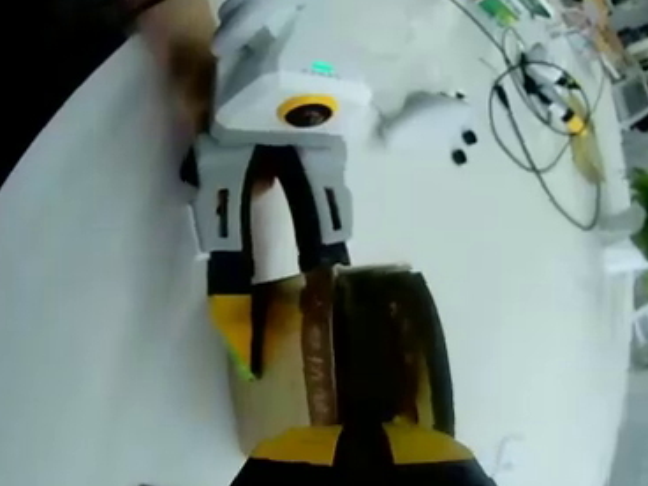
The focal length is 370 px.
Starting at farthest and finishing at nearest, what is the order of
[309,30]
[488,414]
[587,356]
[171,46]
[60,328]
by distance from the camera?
1. [587,356]
2. [488,414]
3. [171,46]
4. [60,328]
5. [309,30]

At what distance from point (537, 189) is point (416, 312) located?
538 millimetres

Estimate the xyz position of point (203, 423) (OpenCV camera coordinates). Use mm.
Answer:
(-88, 126, 234)

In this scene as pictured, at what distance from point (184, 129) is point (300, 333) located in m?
0.199

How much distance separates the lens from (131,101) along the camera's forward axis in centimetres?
24.4

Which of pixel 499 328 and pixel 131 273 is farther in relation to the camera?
pixel 499 328

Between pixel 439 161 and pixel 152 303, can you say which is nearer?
pixel 152 303

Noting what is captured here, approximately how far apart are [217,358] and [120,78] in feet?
0.739

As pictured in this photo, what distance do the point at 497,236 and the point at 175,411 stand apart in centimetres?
41.6

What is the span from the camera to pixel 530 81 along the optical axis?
0.599 metres

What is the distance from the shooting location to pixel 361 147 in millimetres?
351

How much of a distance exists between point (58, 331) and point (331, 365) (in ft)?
0.632

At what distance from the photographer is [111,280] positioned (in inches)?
8.68

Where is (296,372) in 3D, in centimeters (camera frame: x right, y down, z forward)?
(-1.2, 5.4, 14.9)

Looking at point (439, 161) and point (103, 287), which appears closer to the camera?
point (103, 287)

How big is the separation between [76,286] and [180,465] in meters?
0.142

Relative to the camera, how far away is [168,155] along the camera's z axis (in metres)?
0.255

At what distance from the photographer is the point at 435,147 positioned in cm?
41.2

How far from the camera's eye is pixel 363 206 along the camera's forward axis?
0.340m

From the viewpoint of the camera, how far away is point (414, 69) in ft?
1.383

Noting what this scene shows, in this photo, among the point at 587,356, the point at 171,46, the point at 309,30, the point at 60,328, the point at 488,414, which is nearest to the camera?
the point at 309,30

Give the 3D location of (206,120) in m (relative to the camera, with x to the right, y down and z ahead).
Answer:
(-0.065, -0.067, 0.192)

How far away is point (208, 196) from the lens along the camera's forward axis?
18.6 cm
